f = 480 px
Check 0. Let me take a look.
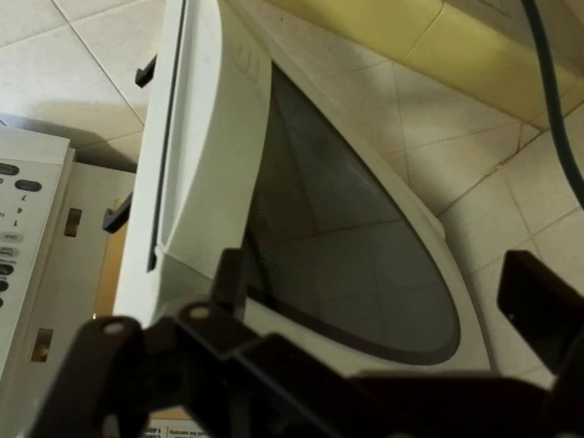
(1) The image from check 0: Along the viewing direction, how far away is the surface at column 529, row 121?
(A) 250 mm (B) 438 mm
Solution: B
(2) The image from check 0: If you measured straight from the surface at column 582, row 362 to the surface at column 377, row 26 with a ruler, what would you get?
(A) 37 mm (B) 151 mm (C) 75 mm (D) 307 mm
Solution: D
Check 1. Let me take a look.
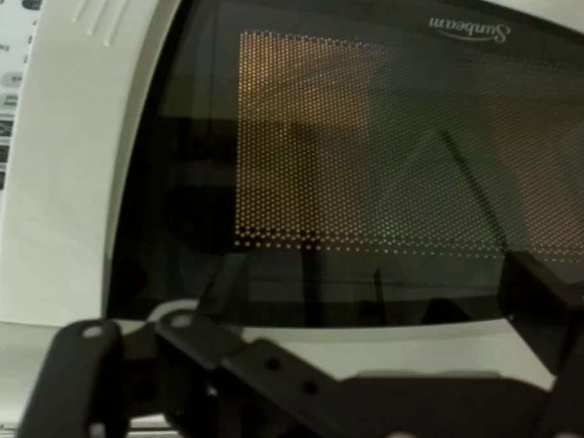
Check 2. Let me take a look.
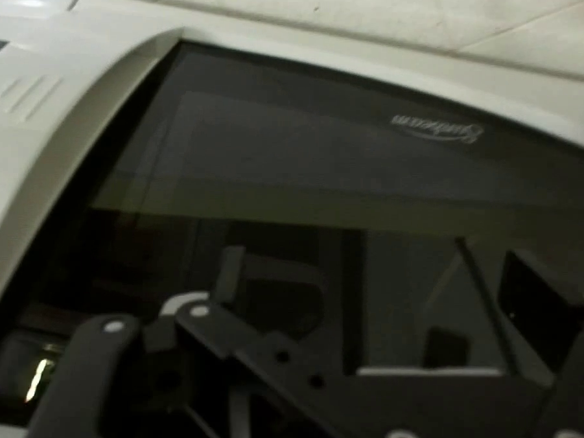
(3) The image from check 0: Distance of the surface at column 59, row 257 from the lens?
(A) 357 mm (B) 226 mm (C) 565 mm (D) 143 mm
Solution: A
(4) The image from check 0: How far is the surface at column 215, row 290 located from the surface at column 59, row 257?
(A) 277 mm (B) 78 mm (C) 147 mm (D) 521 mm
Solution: A
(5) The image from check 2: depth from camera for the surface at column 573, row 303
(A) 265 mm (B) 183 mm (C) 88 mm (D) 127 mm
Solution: D
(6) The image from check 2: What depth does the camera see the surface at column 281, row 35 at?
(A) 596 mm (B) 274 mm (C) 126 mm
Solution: B
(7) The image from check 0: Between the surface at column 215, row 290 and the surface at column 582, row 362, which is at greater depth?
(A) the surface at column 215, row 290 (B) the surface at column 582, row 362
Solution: A
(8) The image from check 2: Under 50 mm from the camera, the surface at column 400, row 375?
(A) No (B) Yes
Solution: A
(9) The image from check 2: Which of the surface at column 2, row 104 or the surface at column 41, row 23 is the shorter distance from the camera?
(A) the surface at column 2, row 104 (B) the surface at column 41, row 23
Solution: A
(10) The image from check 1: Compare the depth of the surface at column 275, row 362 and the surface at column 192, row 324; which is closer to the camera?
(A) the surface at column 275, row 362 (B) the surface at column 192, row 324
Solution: A
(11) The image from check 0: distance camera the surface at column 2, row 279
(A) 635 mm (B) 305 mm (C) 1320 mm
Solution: B
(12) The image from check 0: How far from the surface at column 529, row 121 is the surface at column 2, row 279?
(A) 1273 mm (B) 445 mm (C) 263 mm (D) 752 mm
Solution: B
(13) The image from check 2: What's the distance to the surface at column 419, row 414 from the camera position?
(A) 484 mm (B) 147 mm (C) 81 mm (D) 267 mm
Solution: C
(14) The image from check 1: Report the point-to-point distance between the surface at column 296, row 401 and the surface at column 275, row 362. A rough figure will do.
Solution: 11 mm
